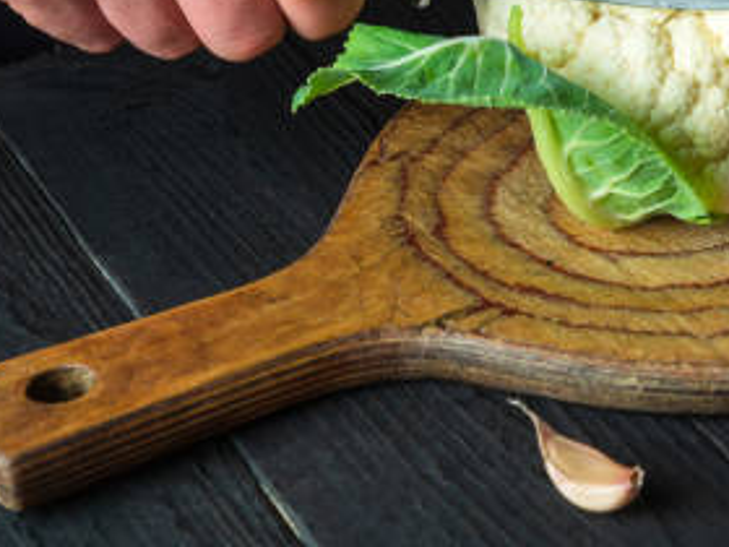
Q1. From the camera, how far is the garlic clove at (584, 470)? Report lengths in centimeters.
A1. 59.9

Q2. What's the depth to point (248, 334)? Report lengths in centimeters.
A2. 62.5

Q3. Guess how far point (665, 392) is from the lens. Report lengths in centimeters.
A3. 61.9

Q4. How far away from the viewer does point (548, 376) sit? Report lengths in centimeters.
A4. 62.5

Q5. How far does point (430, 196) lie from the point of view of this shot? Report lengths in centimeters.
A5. 68.8

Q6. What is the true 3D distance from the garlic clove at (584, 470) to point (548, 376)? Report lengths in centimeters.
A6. 3.3

